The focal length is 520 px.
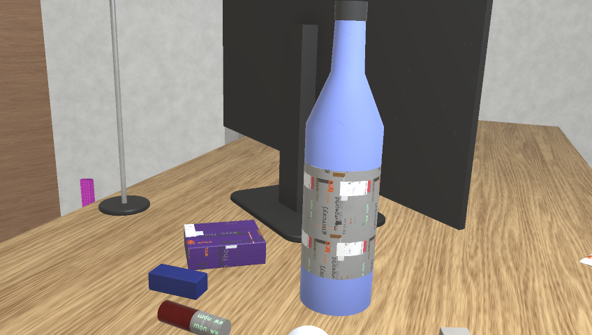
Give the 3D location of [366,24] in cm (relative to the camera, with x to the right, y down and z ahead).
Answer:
(8.5, -17.3, 62.5)

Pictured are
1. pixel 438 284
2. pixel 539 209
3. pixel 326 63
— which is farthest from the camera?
pixel 539 209

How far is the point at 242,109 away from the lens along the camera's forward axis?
0.954 meters

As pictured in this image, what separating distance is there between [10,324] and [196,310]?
176 mm

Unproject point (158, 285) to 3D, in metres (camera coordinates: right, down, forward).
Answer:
(-0.146, 0.125, 0.549)

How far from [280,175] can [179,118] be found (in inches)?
76.21

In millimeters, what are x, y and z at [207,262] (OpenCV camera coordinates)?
(-103, 111, 604)

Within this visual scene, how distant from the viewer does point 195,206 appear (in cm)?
81.4

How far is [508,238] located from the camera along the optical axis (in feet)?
2.380

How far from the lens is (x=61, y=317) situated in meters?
0.499

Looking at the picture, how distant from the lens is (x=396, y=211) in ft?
2.679

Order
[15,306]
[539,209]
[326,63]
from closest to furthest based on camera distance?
[15,306]
[326,63]
[539,209]

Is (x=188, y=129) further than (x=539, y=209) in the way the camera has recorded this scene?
Yes

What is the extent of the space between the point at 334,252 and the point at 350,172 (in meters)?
0.082

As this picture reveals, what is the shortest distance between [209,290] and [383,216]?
0.310 metres

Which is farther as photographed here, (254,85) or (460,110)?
(254,85)

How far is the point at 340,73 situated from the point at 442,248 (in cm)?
32.2

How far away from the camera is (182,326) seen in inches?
18.73

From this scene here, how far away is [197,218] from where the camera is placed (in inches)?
30.10

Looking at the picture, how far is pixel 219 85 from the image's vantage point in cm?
260.7

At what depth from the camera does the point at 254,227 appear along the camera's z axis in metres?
0.659

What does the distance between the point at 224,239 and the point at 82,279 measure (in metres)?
0.162
